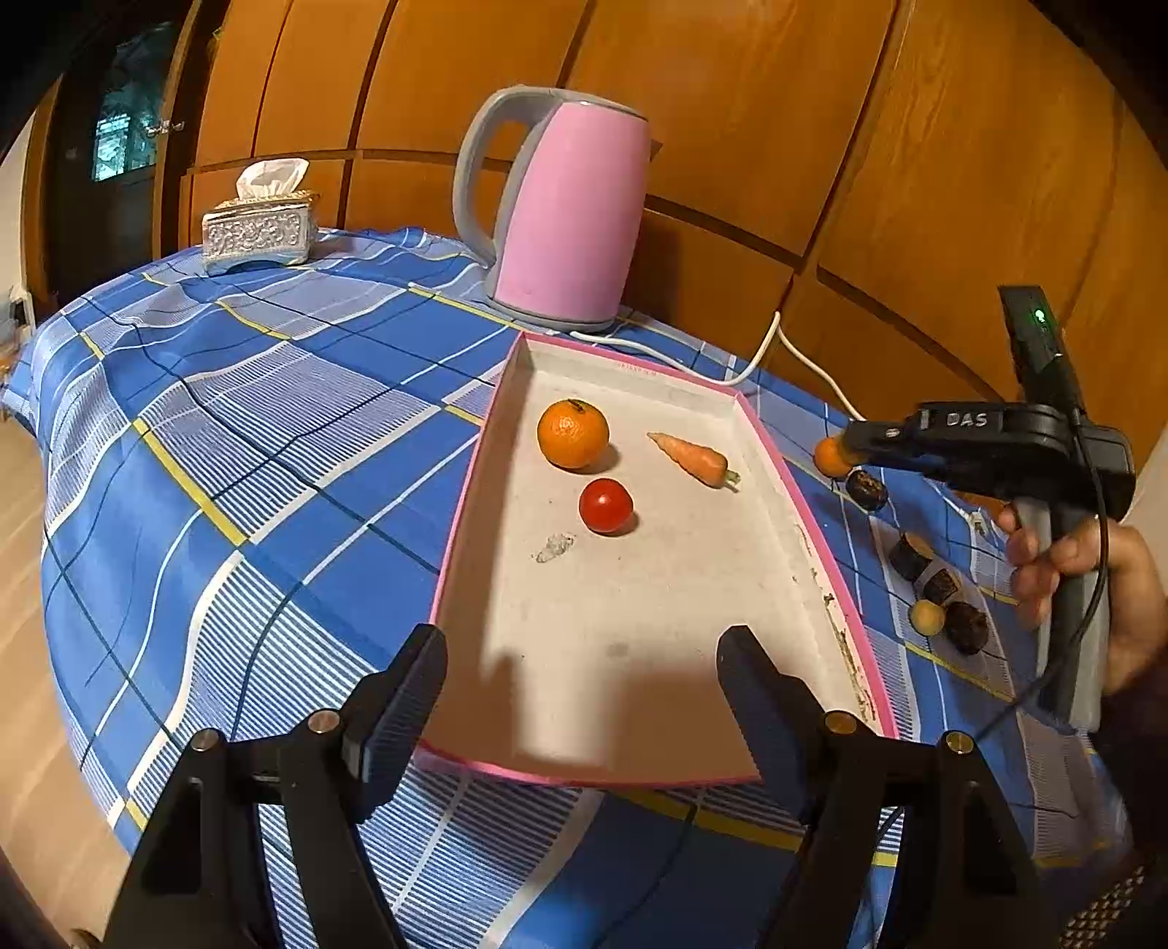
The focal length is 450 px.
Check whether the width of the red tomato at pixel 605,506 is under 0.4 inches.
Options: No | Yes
No
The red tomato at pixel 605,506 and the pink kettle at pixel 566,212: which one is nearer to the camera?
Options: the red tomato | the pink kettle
the red tomato
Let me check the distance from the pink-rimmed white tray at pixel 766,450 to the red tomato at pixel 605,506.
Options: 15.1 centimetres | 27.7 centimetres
15.1 centimetres
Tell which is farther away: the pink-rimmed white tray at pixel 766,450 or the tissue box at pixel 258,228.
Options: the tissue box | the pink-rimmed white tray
the tissue box
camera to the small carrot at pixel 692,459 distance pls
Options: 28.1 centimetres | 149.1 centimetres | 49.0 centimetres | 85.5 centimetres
28.1 centimetres
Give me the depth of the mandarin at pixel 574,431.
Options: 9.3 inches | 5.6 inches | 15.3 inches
9.3 inches
